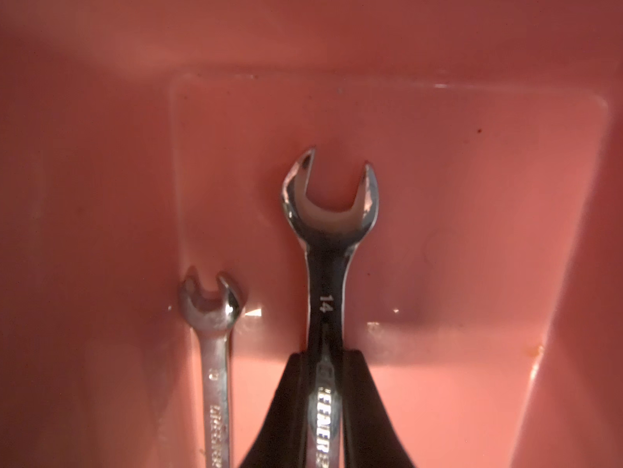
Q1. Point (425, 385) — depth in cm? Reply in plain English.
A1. The depth is 10.4 cm.

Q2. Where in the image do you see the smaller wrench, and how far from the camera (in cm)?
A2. (211, 307), 9.1 cm

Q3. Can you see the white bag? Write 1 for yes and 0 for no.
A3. 0

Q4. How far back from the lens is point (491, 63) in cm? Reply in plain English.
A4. Estimated at 7.3 cm.

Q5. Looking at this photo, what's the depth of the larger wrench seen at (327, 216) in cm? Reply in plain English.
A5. Depth: 8.1 cm.

